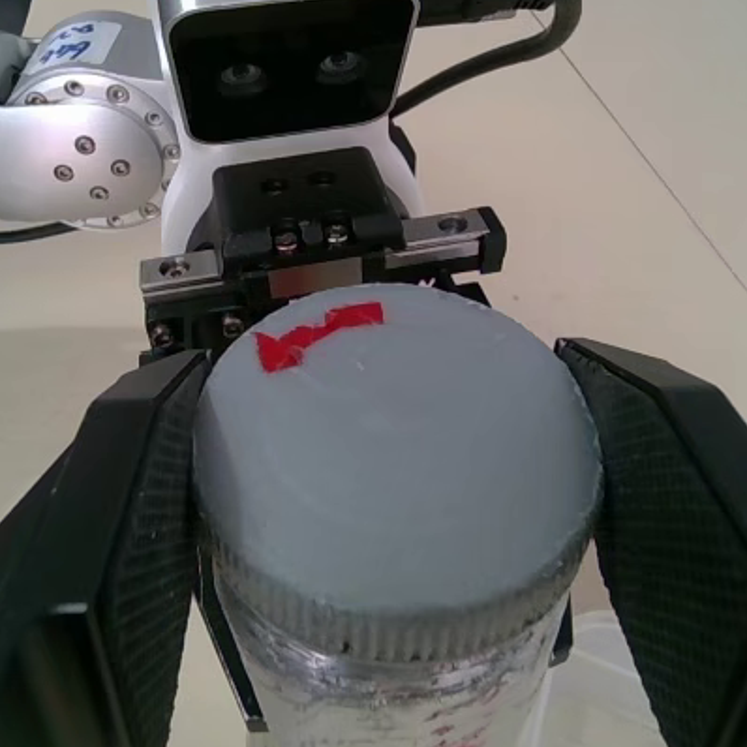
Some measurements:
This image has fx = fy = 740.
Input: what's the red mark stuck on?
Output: top of the grey cap
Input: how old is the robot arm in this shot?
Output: Can't tell its age from the photo.
Input: Ignore everything else; how wide is the lid at (391, 432), in cm? A rough figure will do.
Output: 5 centimeters.
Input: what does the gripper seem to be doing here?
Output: gripping a capped clear container
